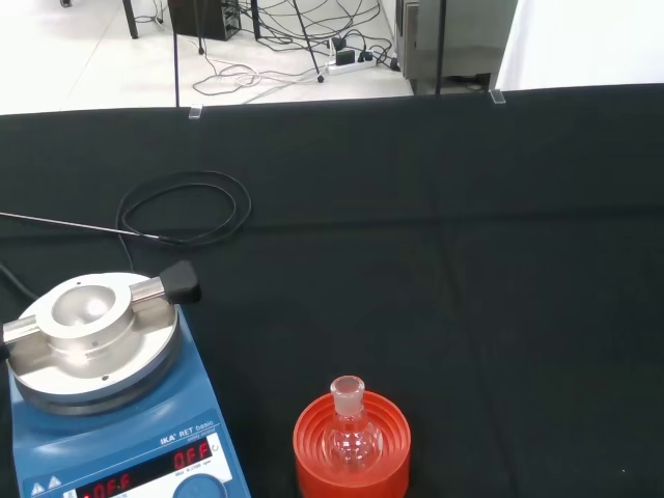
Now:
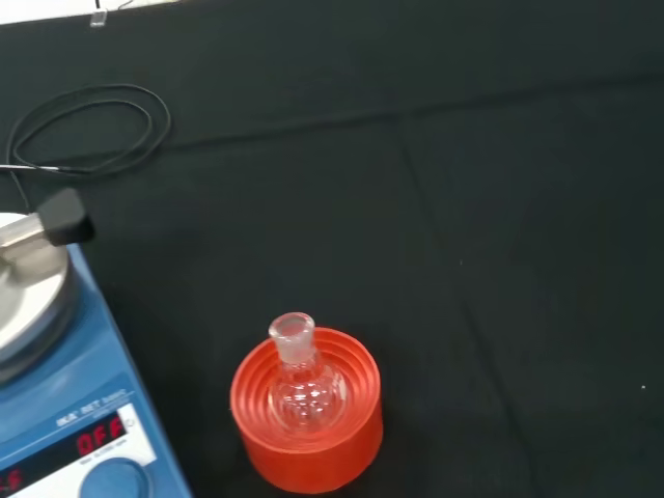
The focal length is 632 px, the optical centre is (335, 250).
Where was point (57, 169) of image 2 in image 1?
[157, 238]
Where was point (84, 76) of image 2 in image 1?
[182, 161]
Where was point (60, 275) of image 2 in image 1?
[171, 326]
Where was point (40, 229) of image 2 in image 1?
[161, 290]
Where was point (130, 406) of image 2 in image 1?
[215, 434]
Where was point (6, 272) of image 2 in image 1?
[132, 320]
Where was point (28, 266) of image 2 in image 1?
[147, 317]
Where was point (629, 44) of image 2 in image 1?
[643, 180]
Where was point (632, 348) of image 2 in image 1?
[618, 438]
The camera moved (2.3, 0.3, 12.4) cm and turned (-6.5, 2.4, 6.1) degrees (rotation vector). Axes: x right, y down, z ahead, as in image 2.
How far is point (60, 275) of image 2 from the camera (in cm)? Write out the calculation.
Same point in image 1: (171, 326)
Lens distortion: small
Corrected for the turn = (171, 326) rotated by (6.5, -2.4, -6.1) degrees = (149, 273)
Shift in x = 149 − 60 = 89 px
Pixels from centre = 149 − 335 = -186 px
Depth = (focal length × move right − pixels from centre × move ahead) ÷ shift = (632 × 2.3 − (-186) × 12.4) ÷ 89 = (1453.6 − (-2306.4)) ÷ 89 = 3760 ÷ 89 = 42.2 cm
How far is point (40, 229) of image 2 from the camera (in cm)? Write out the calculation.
Same point in image 1: (161, 290)
Lens distortion: small
Corrected for the turn = (161, 290) rotated by (6.5, -2.4, -6.1) degrees = (134, 238)
Shift in x = 134 − 40 = 94 px
Pixels from centre = 134 − 335 = -201 px
Depth = (focal length × move right − pixels from centre × move ahead) ÷ shift = (632 × 2.3 − (-201) × 12.4) ÷ 94 = (1453.6 − (-2492.4)) ÷ 94 = 3946 ÷ 94 = 42.0 cm
